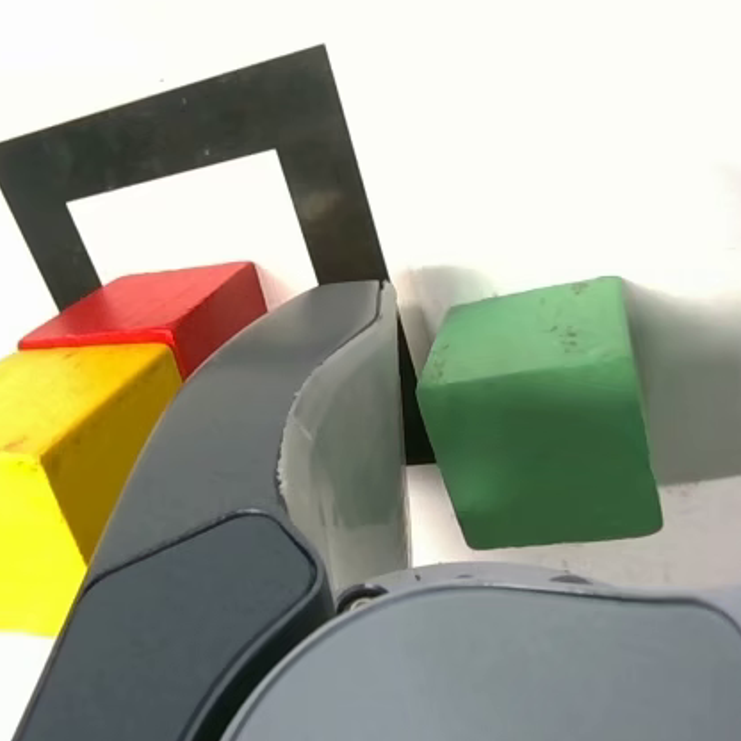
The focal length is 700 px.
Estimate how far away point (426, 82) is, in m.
0.143
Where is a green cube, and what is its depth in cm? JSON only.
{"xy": [529, 382], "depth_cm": 12.5}
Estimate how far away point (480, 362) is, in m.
0.132
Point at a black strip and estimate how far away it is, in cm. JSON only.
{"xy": [280, 104], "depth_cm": 15.3}
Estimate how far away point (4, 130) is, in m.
0.172
